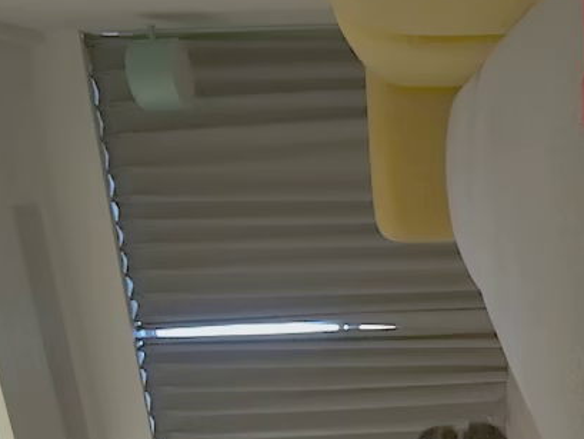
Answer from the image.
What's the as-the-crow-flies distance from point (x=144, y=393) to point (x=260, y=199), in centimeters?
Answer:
123
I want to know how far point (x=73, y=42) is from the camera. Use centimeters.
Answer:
379
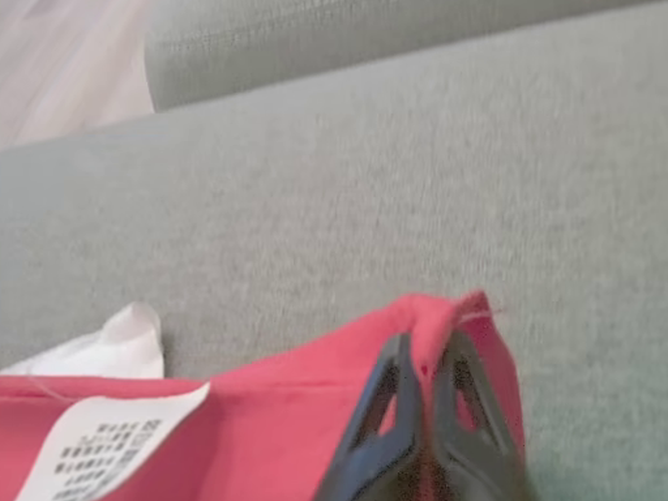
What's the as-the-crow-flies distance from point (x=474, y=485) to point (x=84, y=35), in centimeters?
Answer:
159
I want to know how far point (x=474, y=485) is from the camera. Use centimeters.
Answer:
7
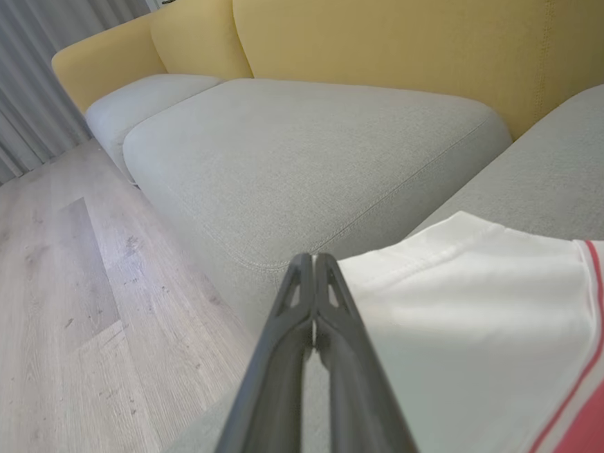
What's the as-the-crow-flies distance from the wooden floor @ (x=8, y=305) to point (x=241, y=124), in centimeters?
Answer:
115
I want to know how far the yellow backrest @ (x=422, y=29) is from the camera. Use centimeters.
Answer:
67
